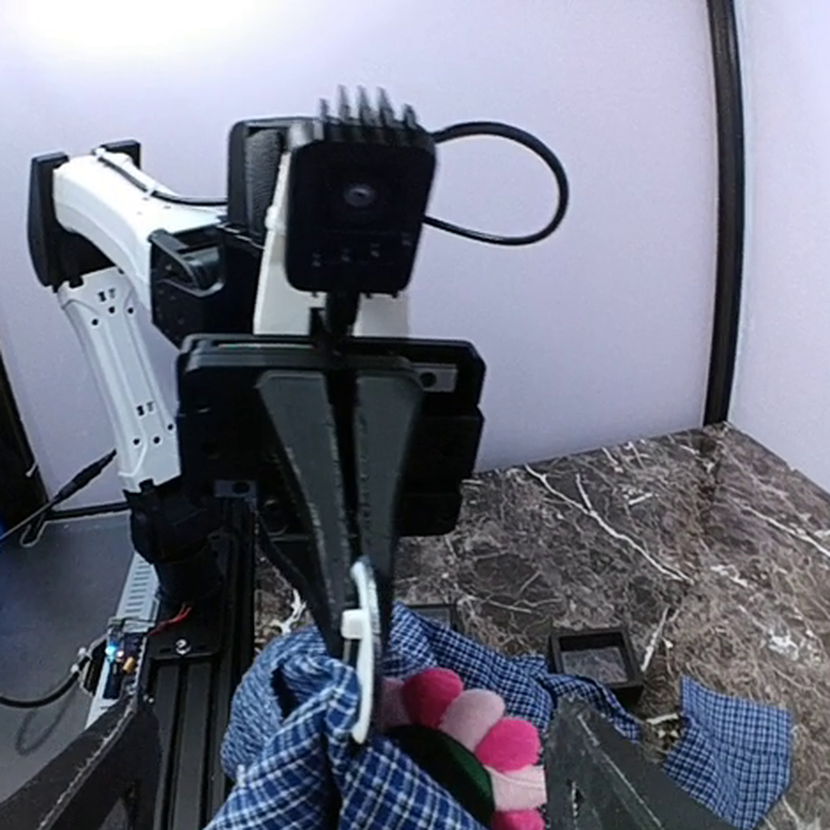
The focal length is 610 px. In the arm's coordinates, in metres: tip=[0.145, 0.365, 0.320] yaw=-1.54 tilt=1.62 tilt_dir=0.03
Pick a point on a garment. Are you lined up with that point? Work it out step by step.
Garment: at (311, 786)
Spot straight below the gripper: below the picture
Error right in the picture ≈ -0.014 m
Error up in the picture ≈ 0.016 m
Picture right, in the arm's axes = (cos(yaw), sin(yaw)) = (cos(-1.54), sin(-1.54)) = (0.031, -1.000)
Picture up, in the arm's axes = (-sin(yaw), cos(yaw)) = (1.000, 0.031)
Move = error right × picture right + error up × picture up = -0.014 × (0.031, -1.000) + 0.016 × (1.000, 0.031) = (0.016, 0.014) m
Goal = tip + move = (0.145, 0.365) + (0.016, 0.014) = (0.161, 0.379) m
Length of the move = √(0.016² + 0.014²) = 0.021 m
Lined up (within 0.02 m)? 0.021 ≥ 0.02, so no
